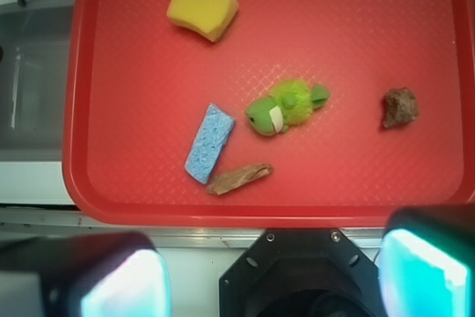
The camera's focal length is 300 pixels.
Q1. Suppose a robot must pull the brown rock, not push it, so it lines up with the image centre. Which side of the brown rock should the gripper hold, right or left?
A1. Left.

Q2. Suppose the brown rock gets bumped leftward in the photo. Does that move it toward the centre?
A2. Yes.

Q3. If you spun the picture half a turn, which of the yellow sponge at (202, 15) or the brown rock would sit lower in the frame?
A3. The yellow sponge.

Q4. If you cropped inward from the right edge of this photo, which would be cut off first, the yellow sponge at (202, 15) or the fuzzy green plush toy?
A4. The fuzzy green plush toy.

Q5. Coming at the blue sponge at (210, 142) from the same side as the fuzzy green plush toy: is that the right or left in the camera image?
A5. Right.

